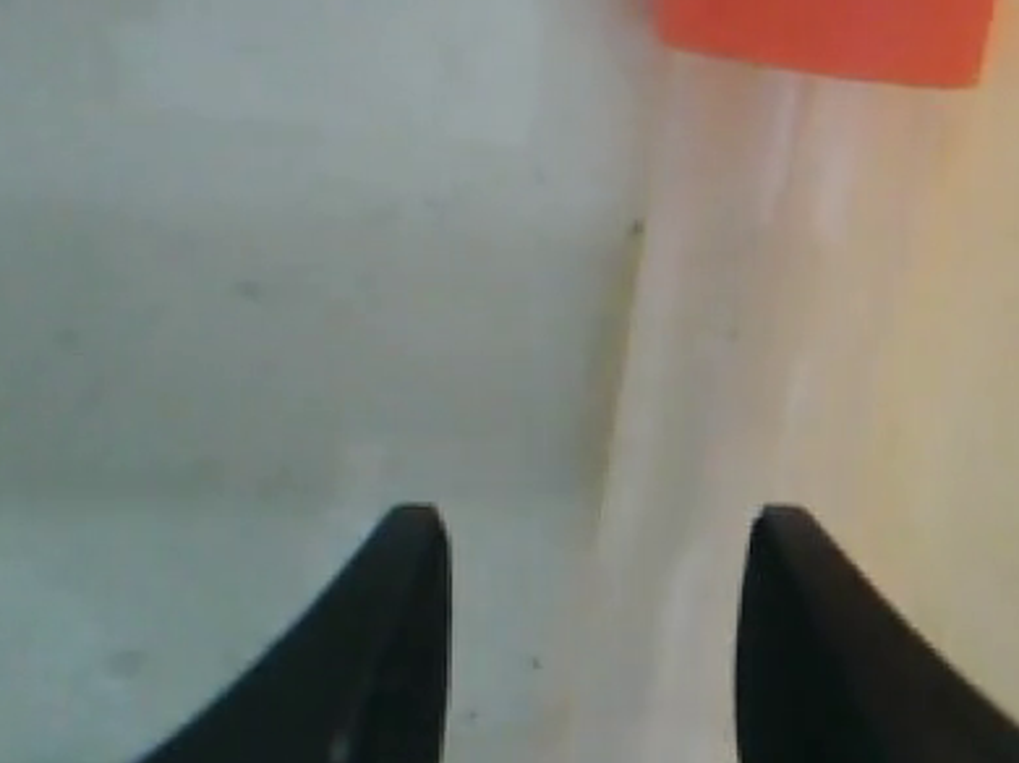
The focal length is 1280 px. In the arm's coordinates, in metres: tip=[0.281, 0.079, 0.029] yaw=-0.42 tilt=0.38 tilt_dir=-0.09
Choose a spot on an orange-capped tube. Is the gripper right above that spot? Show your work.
Orange-capped tube: pixel (696, 343)
Going straight down, the gripper lands at: (505, 473)
Error right in the image: about 0.023 m
Error up in the image: about 0.014 m
Image right, in the arm's axes = (cos(yaw), sin(yaw)) = (cos(-0.42), sin(-0.42)) = (0.913, -0.408)
Image up, in the arm's axes = (-sin(yaw), cos(yaw)) = (0.408, 0.913)
Move = error right * image right + error up * image up = 0.023 * (0.913, -0.408) + 0.014 * (0.408, 0.913) = (0.027, 0.003) m
Goal = tip + move = (0.281, 0.079) + (0.027, 0.003) = (0.308, 0.082) m
Distance to move = sqrt(0.027^2 + 0.003^2) = 0.027 m
Lined up (within 0.02 m)? 0.027 >= 0.02, so no
